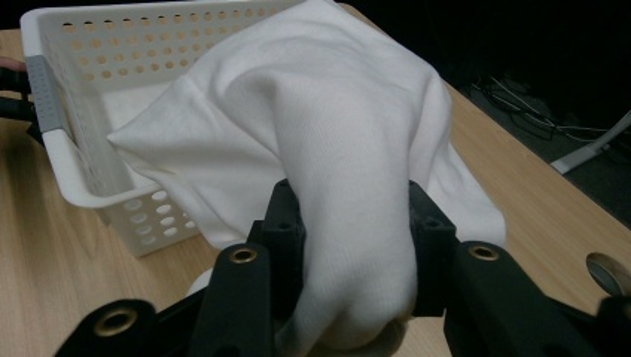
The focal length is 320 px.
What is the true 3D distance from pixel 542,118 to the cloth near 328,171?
2.236 m
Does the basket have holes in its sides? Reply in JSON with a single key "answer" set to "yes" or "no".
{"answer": "yes"}
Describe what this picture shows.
A black gripper holds a piece of white fabric above a wooden tabletop, next to a white plastic basket.
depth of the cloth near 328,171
0.078 m
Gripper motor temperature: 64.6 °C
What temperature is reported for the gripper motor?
The gripper motor temperature is reported as 64.6 °C.
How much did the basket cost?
I can't tell the basket's price from the photo.
